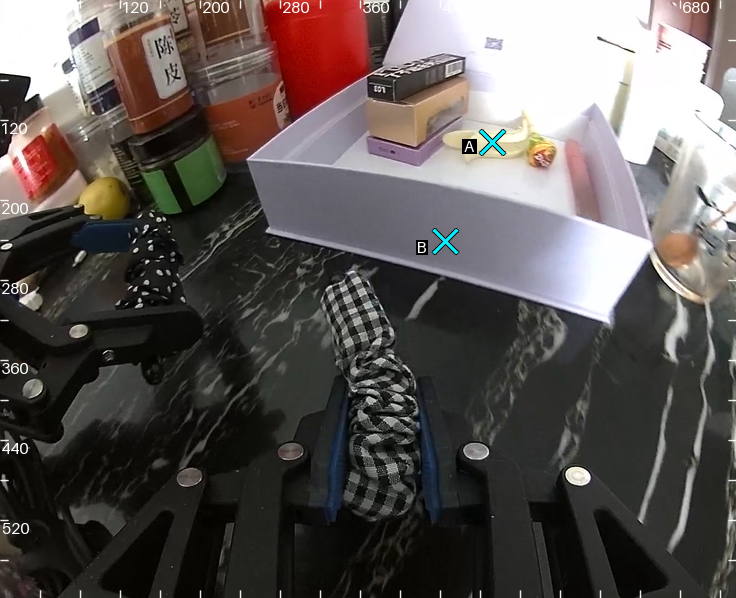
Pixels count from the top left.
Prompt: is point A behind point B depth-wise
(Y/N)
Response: Y.

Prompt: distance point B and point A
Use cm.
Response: 13.7 centimetres.

